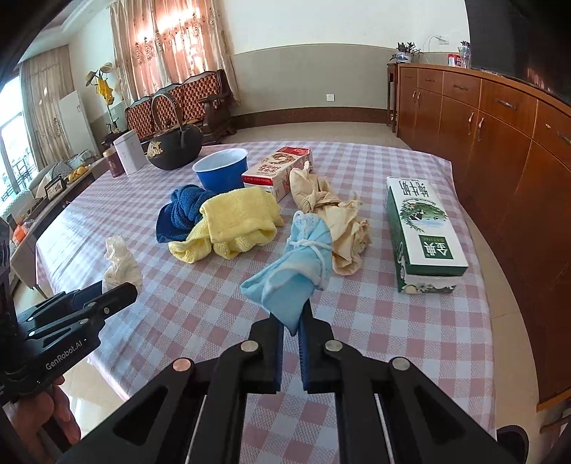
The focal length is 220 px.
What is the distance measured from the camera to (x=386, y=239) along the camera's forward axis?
20.5cm

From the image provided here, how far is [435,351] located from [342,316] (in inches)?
3.10

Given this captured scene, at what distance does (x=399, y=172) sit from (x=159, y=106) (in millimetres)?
2992

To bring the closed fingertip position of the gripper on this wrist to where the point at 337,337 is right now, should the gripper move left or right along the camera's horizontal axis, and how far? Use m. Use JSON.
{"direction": "right", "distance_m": 0.034}

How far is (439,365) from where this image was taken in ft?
0.362

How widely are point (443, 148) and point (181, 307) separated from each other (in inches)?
60.14

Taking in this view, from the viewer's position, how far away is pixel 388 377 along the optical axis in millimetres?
62

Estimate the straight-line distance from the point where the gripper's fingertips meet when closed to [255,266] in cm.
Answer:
8.2

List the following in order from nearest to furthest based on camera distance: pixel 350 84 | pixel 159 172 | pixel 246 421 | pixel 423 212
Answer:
1. pixel 246 421
2. pixel 423 212
3. pixel 159 172
4. pixel 350 84

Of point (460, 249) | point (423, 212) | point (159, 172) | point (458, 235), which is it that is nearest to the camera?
point (460, 249)

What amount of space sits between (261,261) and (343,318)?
9.4 cm

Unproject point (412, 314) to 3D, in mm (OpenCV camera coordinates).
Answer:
(97, 53, 144)

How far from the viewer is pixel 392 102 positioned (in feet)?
5.946

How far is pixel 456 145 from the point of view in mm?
868

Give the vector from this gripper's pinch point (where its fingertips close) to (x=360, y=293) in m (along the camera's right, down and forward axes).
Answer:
(0.058, 0.002, 0.037)

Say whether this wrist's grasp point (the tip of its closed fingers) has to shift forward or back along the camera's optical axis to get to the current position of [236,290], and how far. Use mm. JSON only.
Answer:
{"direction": "forward", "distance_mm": 57}

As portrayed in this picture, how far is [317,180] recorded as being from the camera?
25.5 centimetres

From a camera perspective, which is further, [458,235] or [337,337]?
[458,235]

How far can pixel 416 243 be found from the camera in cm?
14.8

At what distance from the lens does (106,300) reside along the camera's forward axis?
0.395 feet

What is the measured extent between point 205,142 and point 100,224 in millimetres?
1850

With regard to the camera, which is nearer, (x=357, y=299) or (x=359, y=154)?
(x=357, y=299)

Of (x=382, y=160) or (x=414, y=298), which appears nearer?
(x=414, y=298)

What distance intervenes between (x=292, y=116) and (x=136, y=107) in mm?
2171

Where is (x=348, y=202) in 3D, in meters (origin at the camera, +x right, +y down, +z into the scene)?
(0.056, -0.040, 0.195)

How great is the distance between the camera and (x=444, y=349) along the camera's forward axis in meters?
0.117

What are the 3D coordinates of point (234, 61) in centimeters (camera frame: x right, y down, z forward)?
(-60.6, -210.6, 177.9)
